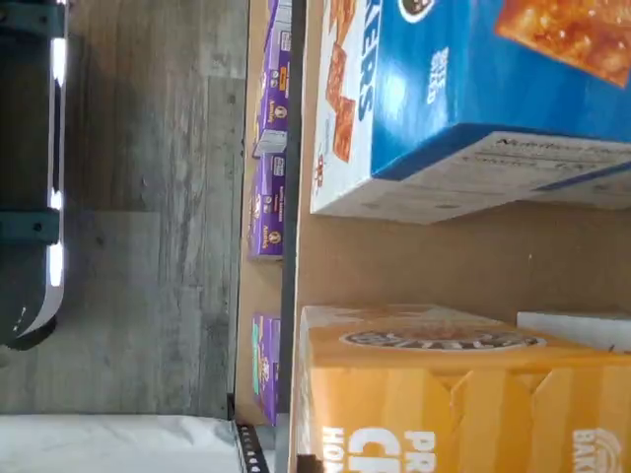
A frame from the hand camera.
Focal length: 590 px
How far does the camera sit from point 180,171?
Approx. 104.7 cm.
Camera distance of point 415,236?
Approx. 35.9 cm.
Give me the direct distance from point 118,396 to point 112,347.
Approx. 8.3 cm.
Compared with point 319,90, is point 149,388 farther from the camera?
Yes.
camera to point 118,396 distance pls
Approx. 100.5 cm.
